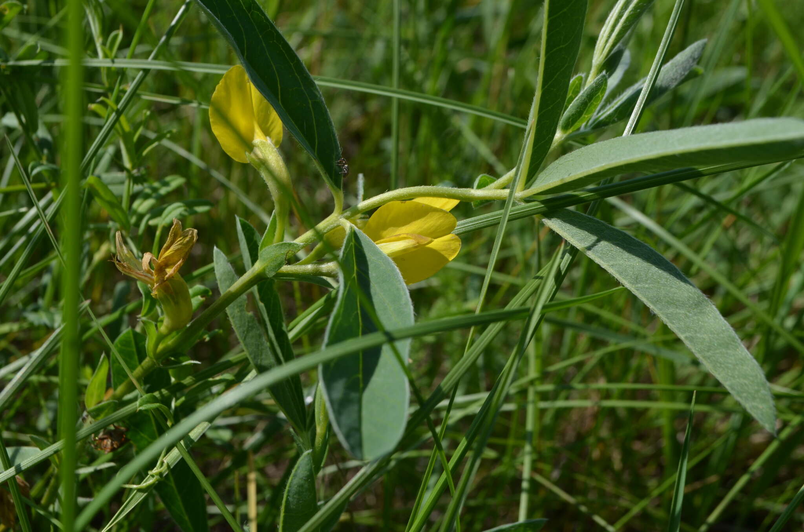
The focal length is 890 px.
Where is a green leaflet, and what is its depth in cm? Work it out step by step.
Position in the image: (371, 369)
Endpoints: (367, 237), (367, 459)
Apparent size = 459 - 237 = 222 px
Physical size ≈ 4.0 cm
Distance from the camera = focal length × physical size / apparent size = 890 × 4.0 / 222 = 16.0 cm
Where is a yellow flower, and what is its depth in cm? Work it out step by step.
Position in the image: (163, 273)
Endpoints: (118, 230), (181, 327)
Apparent size = √((181 - 118)² + (327 - 230)²) = 116 px
Physical size ≈ 2.5 cm
Distance from the camera = focal length × physical size / apparent size = 890 × 2.5 / 116 = 19.2 cm
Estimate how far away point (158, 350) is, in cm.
20.0
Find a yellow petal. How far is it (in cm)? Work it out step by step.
Position in the image: (241, 115)
Endpoints: (227, 71), (247, 161)
Apparent size = √((247 - 227)² + (161 - 71)²) = 92 px
Physical size ≈ 2.0 cm
Distance from the camera = focal length × physical size / apparent size = 890 × 2.0 / 92 = 19.3 cm
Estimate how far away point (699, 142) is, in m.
0.157
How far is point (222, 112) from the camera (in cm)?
18.6
